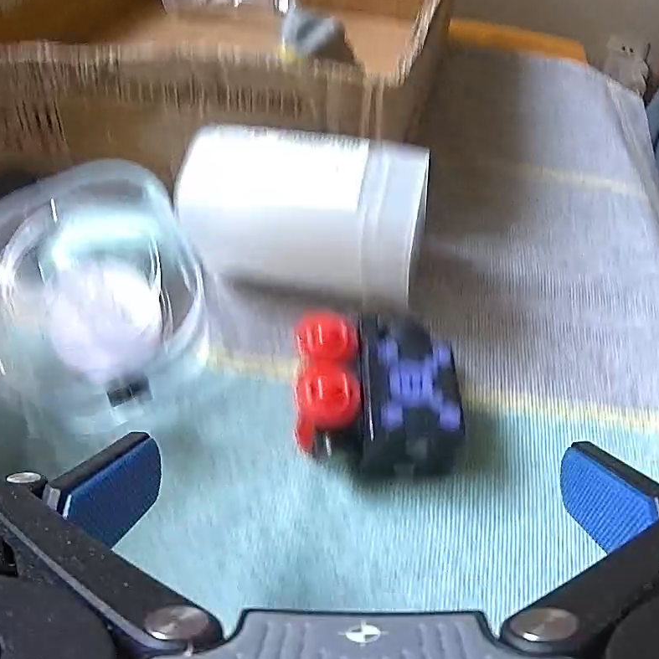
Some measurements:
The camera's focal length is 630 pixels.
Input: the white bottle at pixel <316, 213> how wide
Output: 5.5 centimeters
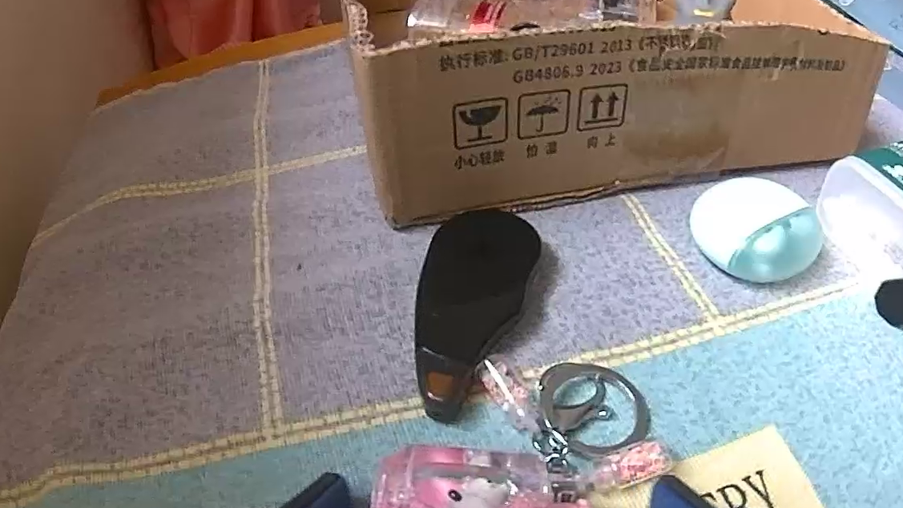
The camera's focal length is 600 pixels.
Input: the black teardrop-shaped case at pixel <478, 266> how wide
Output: 3.2 centimeters
